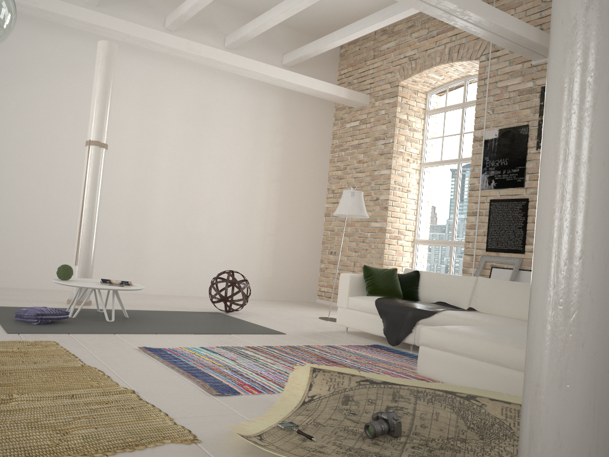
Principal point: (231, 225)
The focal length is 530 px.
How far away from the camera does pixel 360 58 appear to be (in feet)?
30.8

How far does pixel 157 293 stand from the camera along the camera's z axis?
26.9 ft

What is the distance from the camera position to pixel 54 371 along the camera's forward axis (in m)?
3.12

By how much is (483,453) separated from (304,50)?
291 inches

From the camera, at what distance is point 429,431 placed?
2.63 metres

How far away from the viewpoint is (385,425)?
8.26ft

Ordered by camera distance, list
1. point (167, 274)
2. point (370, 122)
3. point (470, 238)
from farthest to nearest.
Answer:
point (370, 122) > point (167, 274) > point (470, 238)

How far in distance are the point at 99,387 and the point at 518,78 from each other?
6429 mm

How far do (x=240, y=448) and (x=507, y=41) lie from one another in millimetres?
5822

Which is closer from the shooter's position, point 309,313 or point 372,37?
point 309,313

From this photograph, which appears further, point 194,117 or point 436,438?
point 194,117

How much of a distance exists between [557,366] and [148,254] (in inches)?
277

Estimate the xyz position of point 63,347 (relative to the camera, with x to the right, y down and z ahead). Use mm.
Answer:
(-1199, 873, 3795)

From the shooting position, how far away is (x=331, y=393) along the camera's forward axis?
2.95 m

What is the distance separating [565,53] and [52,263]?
694 cm

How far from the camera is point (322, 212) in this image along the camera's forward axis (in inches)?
384

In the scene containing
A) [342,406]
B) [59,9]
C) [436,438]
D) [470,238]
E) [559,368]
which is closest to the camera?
[559,368]

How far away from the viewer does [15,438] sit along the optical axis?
2.08 meters

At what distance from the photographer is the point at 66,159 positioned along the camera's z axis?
7.49 meters

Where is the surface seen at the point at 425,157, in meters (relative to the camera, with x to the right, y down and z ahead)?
(3.21, -1.12, 8.76)

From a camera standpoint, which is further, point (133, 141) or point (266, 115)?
point (266, 115)

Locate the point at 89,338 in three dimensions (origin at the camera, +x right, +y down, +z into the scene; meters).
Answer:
(-1.14, 0.90, 4.24)

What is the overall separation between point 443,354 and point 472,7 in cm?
381
